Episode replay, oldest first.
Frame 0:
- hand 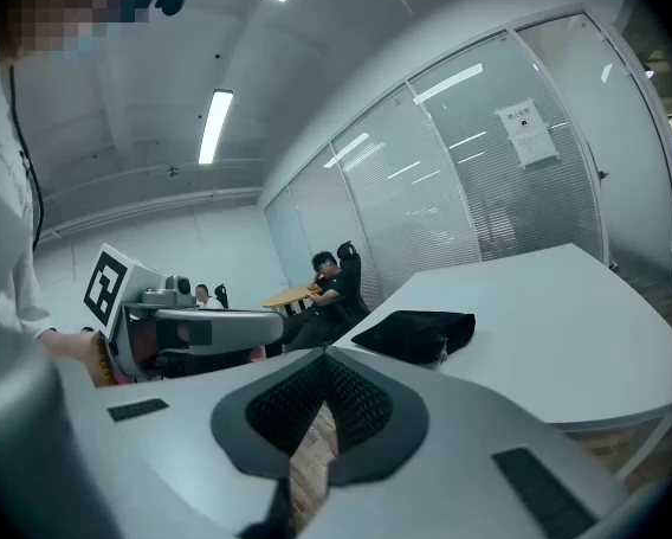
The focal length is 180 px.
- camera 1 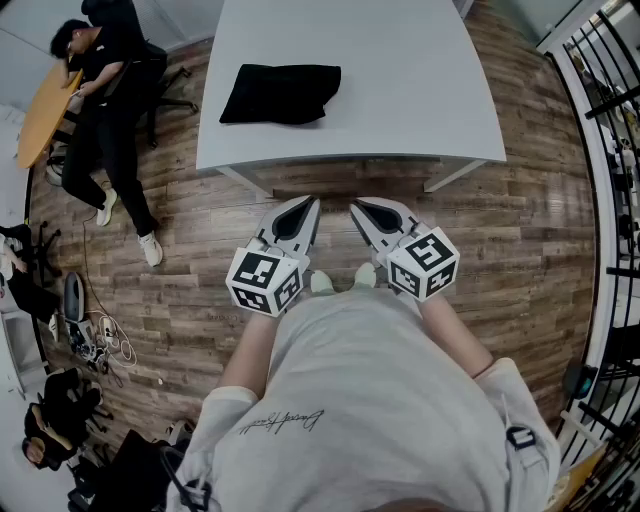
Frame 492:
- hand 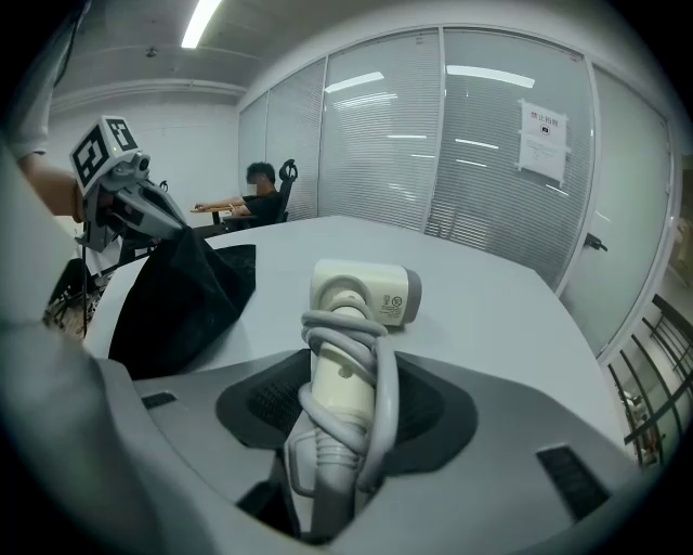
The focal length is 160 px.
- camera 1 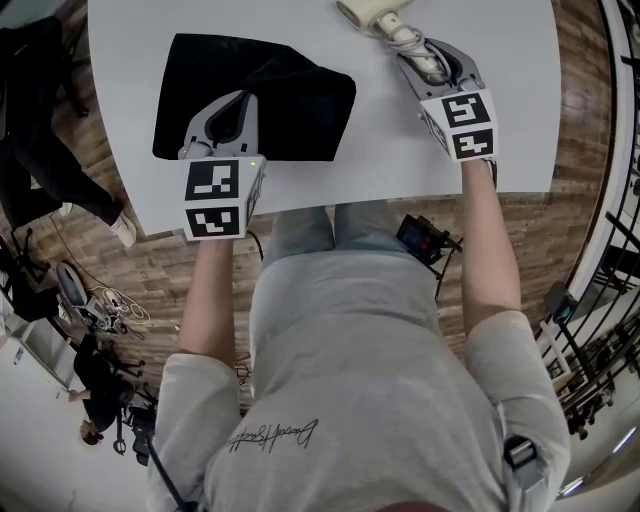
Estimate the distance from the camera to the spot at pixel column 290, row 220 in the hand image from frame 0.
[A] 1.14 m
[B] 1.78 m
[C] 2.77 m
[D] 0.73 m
C
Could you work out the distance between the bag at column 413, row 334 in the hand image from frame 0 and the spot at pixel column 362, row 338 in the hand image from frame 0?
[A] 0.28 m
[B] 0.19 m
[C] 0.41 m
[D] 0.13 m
B
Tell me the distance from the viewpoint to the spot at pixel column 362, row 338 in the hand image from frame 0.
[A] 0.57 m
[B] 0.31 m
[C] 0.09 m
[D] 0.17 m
A
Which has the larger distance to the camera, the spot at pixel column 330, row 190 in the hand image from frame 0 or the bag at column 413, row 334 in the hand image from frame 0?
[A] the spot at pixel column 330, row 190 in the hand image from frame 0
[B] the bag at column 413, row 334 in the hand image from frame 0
A
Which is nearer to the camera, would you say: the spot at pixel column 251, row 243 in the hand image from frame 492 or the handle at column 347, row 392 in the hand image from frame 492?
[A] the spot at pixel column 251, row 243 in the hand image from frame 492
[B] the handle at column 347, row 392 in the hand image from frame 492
B
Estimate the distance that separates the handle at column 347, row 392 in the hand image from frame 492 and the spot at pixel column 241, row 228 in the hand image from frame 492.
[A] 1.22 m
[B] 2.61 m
A
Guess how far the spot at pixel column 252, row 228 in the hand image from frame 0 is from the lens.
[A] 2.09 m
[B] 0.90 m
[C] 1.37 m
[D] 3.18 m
D
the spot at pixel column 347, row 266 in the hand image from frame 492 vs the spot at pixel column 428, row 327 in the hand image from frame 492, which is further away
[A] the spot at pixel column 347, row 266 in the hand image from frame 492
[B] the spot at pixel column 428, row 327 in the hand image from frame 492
B
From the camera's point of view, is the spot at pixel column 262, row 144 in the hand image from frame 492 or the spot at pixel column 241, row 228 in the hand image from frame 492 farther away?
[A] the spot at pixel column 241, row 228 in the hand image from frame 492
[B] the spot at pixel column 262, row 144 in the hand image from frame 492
B
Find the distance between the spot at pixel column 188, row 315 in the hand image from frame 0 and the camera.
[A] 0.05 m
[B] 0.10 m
B
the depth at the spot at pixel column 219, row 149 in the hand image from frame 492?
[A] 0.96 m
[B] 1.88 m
B
